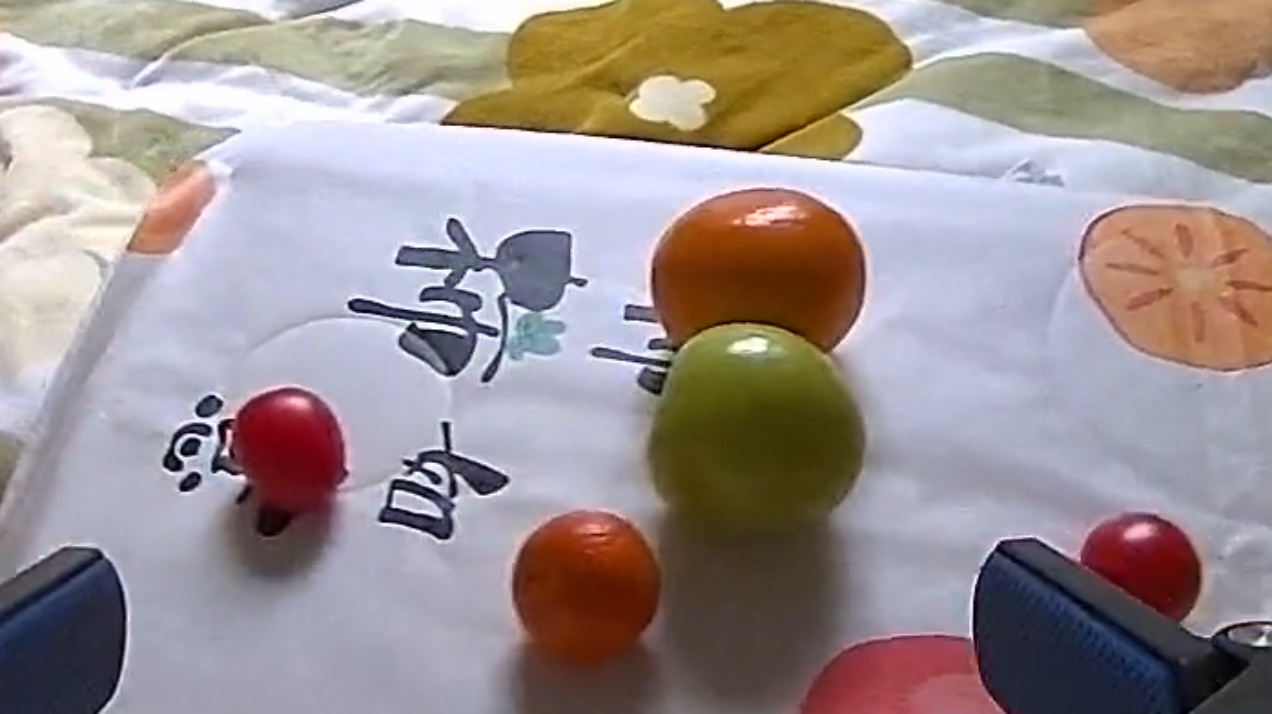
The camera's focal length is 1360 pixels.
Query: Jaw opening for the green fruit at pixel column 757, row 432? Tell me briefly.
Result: Width-wise, the green fruit at pixel column 757, row 432 comes in at 5.5 cm.
